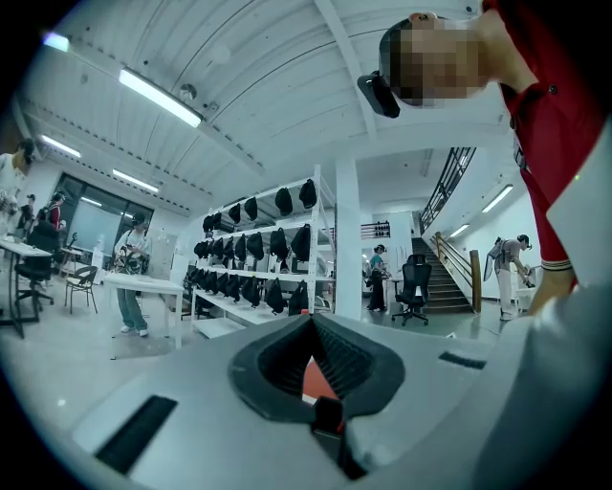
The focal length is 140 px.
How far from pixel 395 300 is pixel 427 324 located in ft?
2.592

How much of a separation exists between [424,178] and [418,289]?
4.902 metres

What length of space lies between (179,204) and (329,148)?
15.082ft

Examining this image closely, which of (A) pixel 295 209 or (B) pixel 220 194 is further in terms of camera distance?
(B) pixel 220 194

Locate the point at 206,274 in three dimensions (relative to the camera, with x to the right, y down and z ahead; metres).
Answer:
(-1.320, 0.402, 1.657)

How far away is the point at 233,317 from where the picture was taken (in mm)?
2173

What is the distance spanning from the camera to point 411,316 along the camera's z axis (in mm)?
2100

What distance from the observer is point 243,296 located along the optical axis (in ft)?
3.737

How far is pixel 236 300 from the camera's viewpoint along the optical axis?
128.3 cm

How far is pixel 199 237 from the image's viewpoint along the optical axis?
166.51 inches

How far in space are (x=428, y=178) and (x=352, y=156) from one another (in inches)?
195.14

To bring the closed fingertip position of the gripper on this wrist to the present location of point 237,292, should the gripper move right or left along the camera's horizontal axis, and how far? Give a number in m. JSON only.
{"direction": "left", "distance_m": 0.673}

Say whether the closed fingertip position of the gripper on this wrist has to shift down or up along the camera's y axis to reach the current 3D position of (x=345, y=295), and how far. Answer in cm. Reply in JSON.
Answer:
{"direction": "down", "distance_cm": 44.7}

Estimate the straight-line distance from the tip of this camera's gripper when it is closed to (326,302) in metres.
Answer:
1.242

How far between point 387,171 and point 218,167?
523.8 cm

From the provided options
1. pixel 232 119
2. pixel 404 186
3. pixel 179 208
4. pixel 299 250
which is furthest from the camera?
pixel 404 186

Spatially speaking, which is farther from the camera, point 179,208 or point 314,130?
point 179,208

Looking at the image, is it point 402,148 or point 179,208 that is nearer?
point 402,148

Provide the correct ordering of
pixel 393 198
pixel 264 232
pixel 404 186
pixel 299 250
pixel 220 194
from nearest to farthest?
pixel 299 250 < pixel 264 232 < pixel 220 194 < pixel 404 186 < pixel 393 198

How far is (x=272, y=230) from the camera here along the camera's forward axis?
1280 millimetres

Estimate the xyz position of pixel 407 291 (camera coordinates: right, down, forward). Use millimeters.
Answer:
(1673, 790, 2041)

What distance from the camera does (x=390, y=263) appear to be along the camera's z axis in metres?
3.454

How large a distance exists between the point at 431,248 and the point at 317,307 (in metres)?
5.748

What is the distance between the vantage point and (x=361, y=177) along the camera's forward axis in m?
4.973

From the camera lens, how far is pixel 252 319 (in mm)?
1138

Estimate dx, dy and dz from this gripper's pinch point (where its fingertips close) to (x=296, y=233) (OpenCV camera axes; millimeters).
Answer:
(-78, -124, 927)

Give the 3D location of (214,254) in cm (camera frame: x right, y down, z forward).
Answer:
(-112.6, 12.8, 159.6)
